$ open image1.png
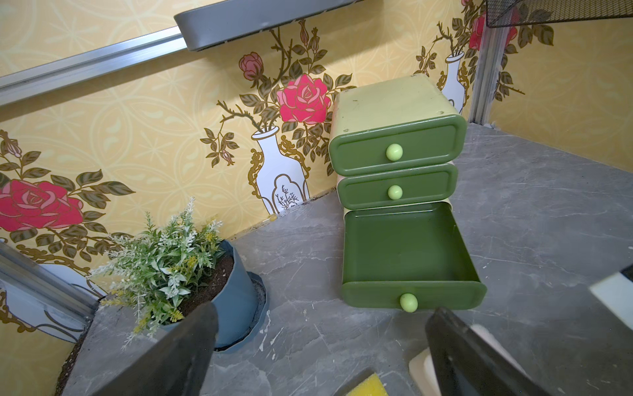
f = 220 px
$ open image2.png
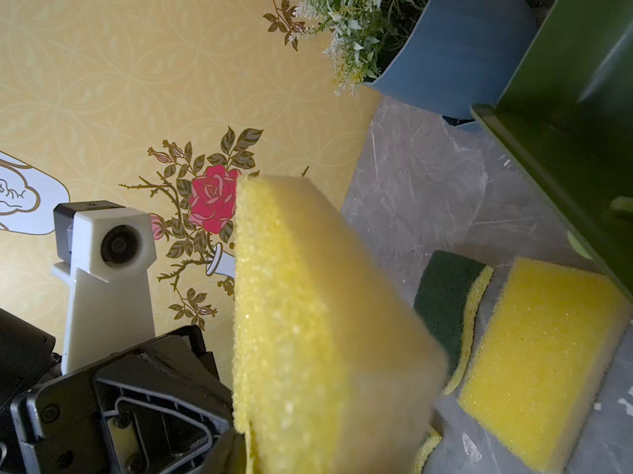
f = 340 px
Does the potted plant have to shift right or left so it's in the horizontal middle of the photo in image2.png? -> Left.
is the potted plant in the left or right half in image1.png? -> Left.
